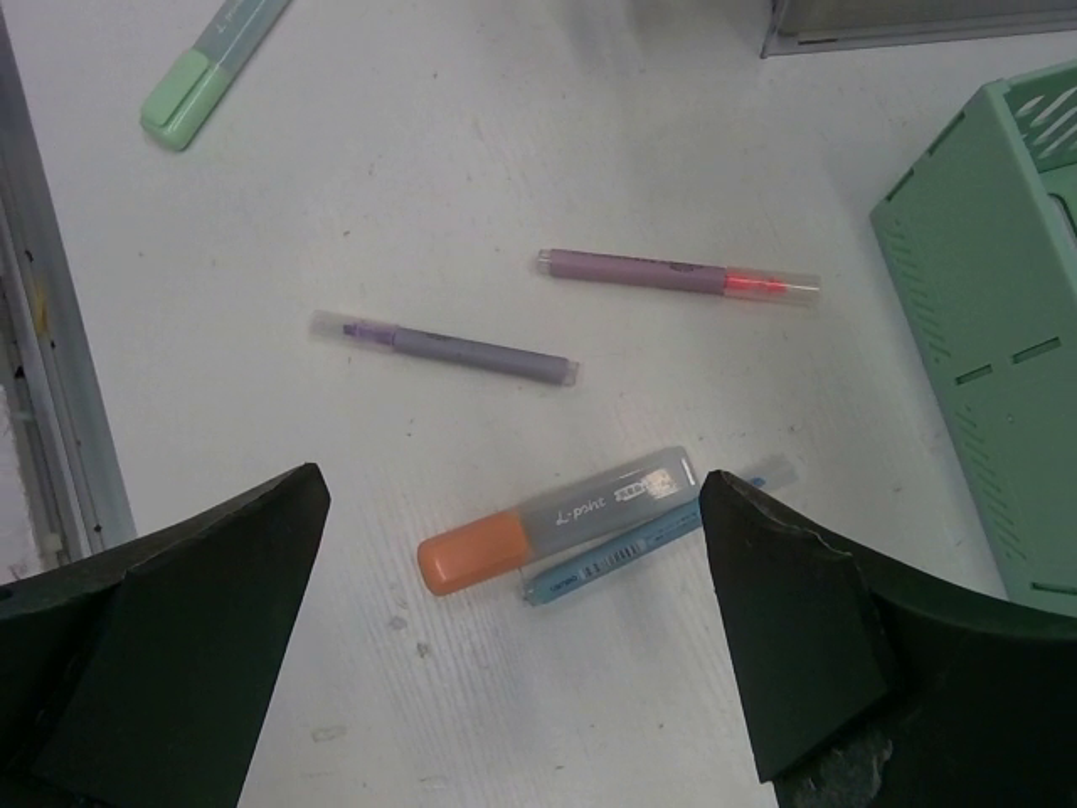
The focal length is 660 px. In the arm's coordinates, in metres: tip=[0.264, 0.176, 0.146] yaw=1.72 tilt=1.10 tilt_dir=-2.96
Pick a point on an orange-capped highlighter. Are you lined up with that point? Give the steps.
Orange-capped highlighter: at (556, 524)
Where the gripper would land if lowered straight down: (541, 517)
Offset right in the picture ≈ 0.006 m
Offset up in the picture ≈ -0.003 m
Picture right, in the arm's axes = (cos(yaw), sin(yaw)) = (cos(1.72), sin(1.72)) = (-0.149, 0.989)
Picture up, in the arm's axes = (-sin(yaw), cos(yaw)) = (-0.989, -0.149)
Move = offset right × picture right + offset up × picture up = 0.006 × (-0.149, 0.989) + (-0.003) × (-0.989, -0.149) = (0.002, 0.006) m
New position = tip + move = (0.264, 0.176) + (0.002, 0.006) = (0.266, 0.182) m
Distance to move = √(0.002² + 0.006²) = 0.006 m
Lined up (within 0.02 m)? 0.006 < 0.02, so yes
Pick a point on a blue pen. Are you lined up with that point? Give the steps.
Blue pen: at (615, 561)
Where the gripper would land if lowered straight down: (541, 517)
Offset right in the picture ≈ 0.029 m
Offset up in the picture ≈ -0.017 m
Picture right, in the arm's axes = (cos(yaw), sin(yaw)) = (cos(1.72), sin(1.72)) = (-0.149, 0.989)
Picture up, in the arm's axes = (-sin(yaw), cos(yaw)) = (-0.989, -0.149)
Move = offset right × picture right + offset up × picture up = 0.029 × (-0.149, 0.989) + (-0.017) × (-0.989, -0.149) = (0.012, 0.031) m
New position = tip + move = (0.264, 0.176) + (0.012, 0.031) = (0.276, 0.207) m
Distance to move = √(0.012² + 0.031²) = 0.033 m
Lined up (within 0.02 m)? 0.033 ≥ 0.02, so no
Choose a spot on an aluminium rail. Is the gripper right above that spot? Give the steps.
Aluminium rail: at (51, 372)
Where the gripper would land if lowered straight down: (541, 517)
Offset right in the picture ≈ -0.245 m
Offset up in the picture ≈ 0.071 m
Picture right, in the arm's axes = (cos(yaw), sin(yaw)) = (cos(1.72), sin(1.72)) = (-0.149, 0.989)
Picture up, in the arm's axes = (-sin(yaw), cos(yaw)) = (-0.989, -0.149)
Move = offset right × picture right + offset up × picture up = -0.245 × (-0.149, 0.989) + 0.071 × (-0.989, -0.149) = (-0.034, -0.253) m
New position = tip + move = (0.264, 0.176) + (-0.034, -0.253) = (0.230, -0.077) m
Distance to move = √((-0.034)² + (-0.253)²) = 0.255 m
Lined up (within 0.02 m)? 0.255 ≥ 0.02, so no
